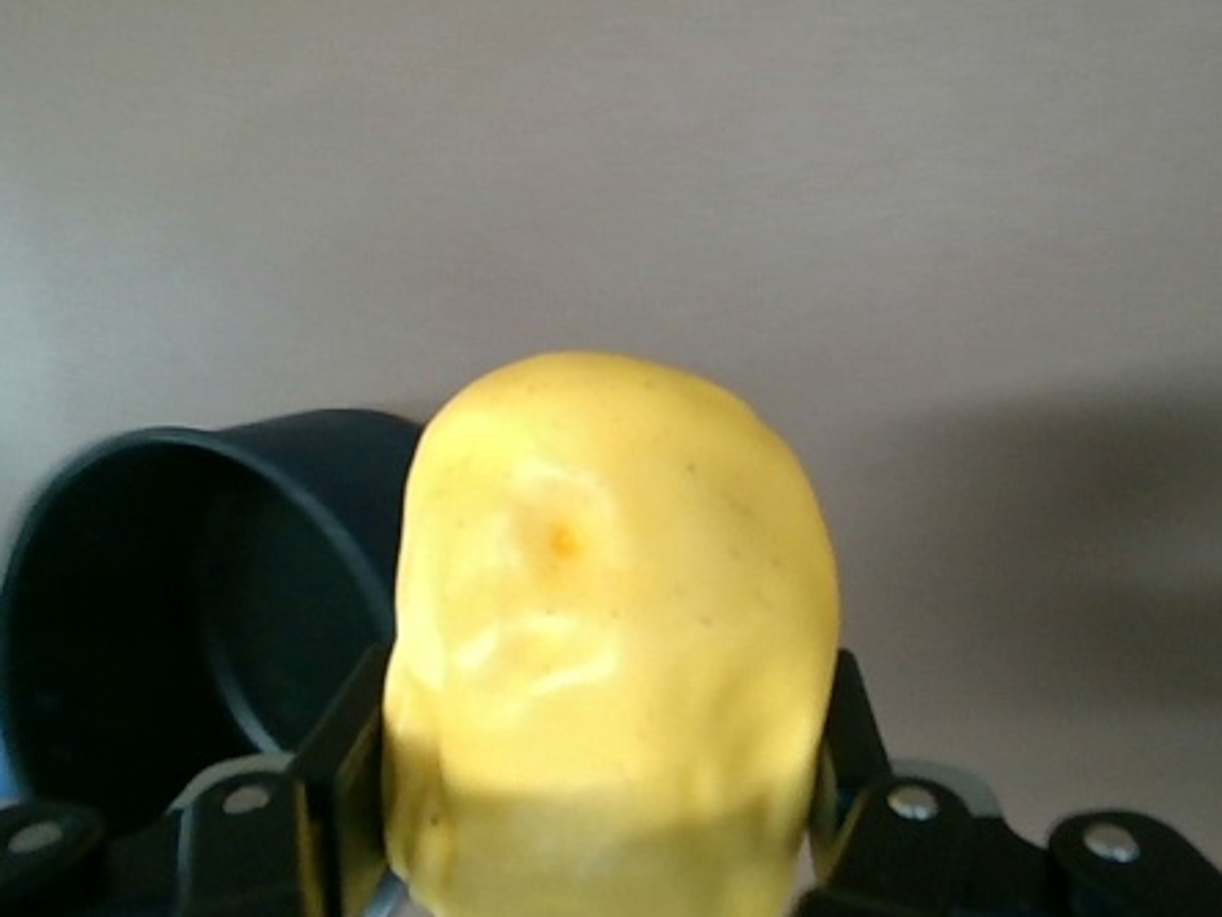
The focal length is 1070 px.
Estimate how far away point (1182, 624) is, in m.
0.295
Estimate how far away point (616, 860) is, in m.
0.123
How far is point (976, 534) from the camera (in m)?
0.315
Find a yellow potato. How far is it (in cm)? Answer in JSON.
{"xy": [608, 685], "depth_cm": 12.2}
